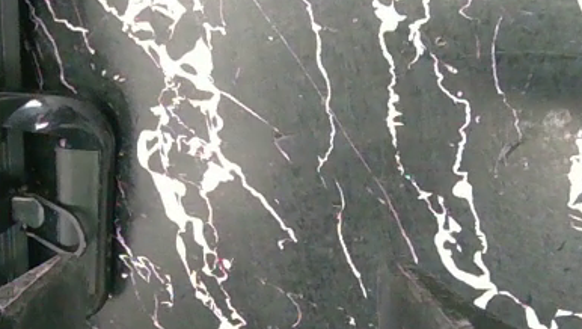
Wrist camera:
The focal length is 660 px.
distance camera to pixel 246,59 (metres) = 0.271
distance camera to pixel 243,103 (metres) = 0.280
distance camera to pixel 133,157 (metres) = 0.320
